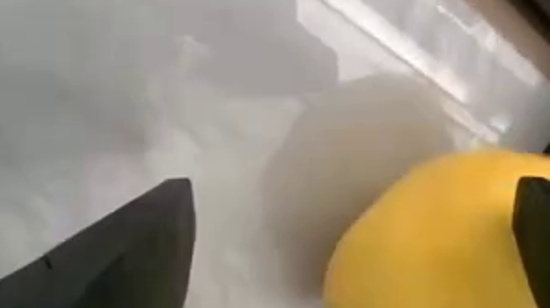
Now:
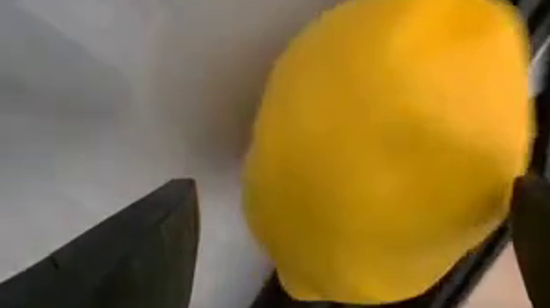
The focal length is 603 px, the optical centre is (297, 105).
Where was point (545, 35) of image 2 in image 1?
out of view
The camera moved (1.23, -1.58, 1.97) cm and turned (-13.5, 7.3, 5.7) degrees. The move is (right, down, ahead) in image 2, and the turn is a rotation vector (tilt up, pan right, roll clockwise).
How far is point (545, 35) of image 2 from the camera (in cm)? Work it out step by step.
Match in image 1: out of view, so can't triangulate
Depth by eye ≈ 16.3 cm
